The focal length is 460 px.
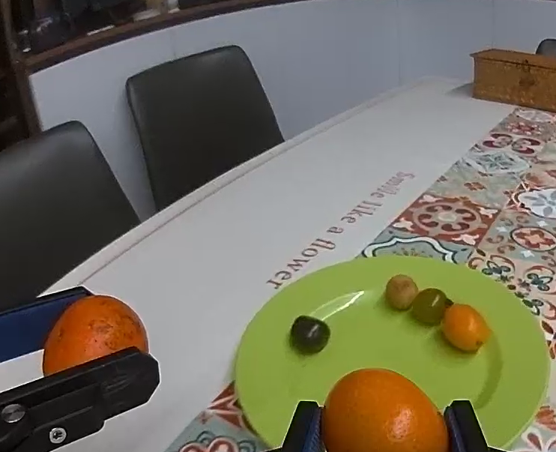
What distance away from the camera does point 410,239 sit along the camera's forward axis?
0.456m

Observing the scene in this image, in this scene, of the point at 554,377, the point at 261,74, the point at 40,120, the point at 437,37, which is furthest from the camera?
the point at 437,37

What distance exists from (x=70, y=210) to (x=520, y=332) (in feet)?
2.661

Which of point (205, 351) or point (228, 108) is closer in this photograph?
point (205, 351)

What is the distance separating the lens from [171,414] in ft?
1.028

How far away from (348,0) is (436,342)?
1.566 m

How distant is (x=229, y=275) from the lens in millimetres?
457

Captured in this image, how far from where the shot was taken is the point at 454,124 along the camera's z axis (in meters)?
0.758

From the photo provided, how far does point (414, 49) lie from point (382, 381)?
203.9 cm

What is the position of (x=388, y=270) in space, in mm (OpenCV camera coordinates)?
(94, 38, 384)

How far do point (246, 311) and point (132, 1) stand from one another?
1310mm

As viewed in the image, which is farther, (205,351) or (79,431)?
(205,351)

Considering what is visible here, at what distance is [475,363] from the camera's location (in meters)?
0.290

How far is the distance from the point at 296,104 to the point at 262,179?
2.978 ft

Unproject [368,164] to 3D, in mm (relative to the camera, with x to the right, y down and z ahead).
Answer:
(124, -87, 639)

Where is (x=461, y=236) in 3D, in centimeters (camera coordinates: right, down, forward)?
(18.6, 0.8, 44.6)

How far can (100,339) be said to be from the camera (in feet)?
0.444

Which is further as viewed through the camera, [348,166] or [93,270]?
[348,166]

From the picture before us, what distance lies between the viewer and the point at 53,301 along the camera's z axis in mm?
154

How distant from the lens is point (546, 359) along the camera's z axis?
26.0 cm

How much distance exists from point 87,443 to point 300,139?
59.3 centimetres

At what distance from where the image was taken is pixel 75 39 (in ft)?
3.082

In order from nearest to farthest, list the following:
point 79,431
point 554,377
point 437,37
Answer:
point 79,431 < point 554,377 < point 437,37
